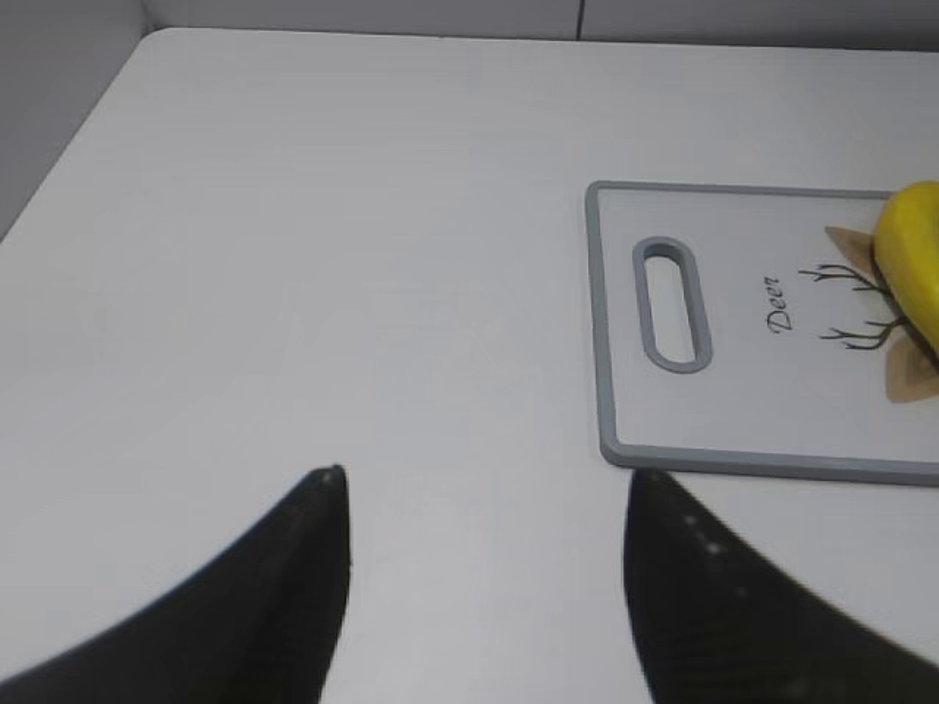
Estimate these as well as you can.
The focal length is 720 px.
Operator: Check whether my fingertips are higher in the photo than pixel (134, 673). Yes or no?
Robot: Yes
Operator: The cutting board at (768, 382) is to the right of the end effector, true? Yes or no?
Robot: Yes
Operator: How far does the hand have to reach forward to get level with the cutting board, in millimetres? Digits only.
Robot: 268
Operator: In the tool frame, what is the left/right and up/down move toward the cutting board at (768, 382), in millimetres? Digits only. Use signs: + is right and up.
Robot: [163, -101]
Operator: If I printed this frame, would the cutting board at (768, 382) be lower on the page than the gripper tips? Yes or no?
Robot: No
